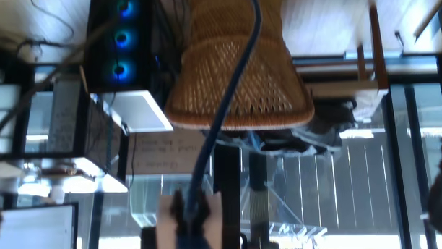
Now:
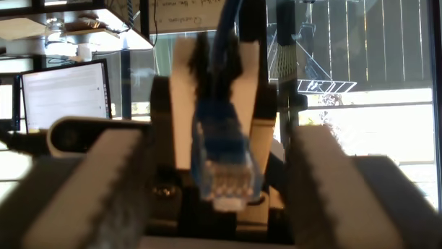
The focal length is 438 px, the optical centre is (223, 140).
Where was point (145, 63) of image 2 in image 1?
[118, 201]
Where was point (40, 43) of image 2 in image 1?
[14, 183]
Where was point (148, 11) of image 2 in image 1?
[127, 154]
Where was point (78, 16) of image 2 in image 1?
[56, 163]
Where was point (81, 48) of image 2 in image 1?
[55, 190]
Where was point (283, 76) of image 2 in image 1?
[256, 217]
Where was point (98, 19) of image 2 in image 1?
[75, 166]
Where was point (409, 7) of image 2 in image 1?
[372, 159]
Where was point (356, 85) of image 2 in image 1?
[327, 231]
